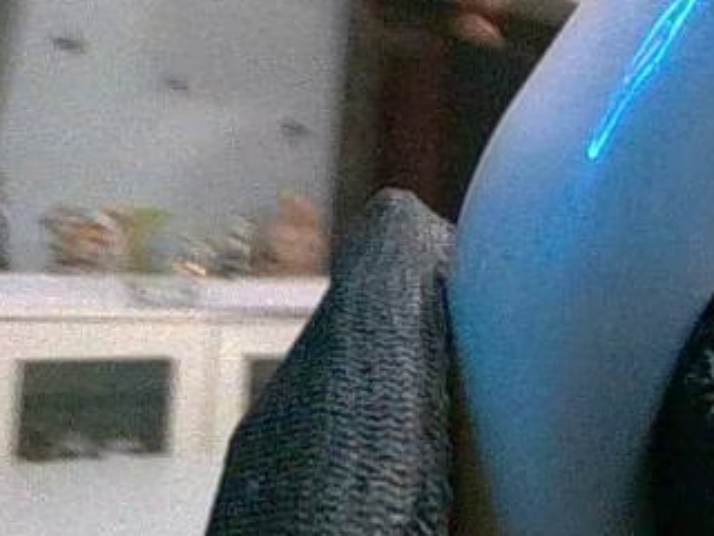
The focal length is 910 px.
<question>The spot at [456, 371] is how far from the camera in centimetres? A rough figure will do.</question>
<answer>7 centimetres</answer>
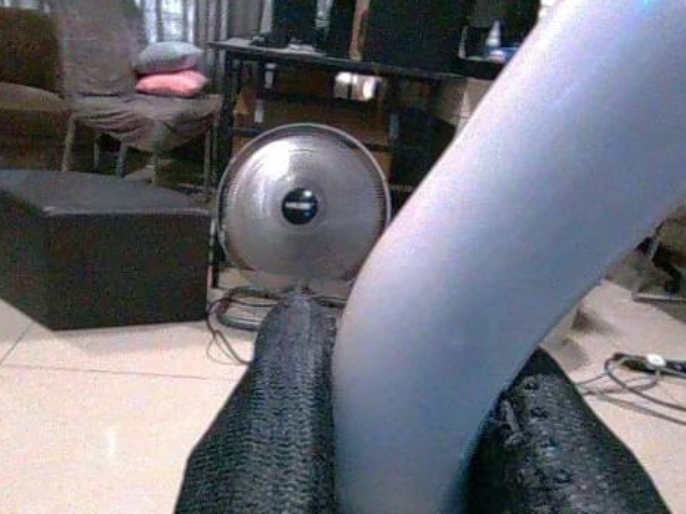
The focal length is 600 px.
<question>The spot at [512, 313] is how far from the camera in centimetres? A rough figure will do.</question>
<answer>6 centimetres</answer>
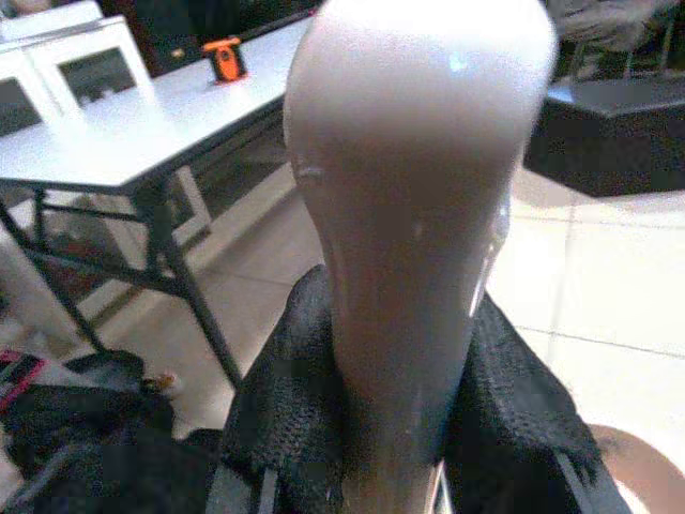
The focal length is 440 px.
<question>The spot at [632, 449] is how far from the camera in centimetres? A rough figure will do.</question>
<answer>41 centimetres</answer>
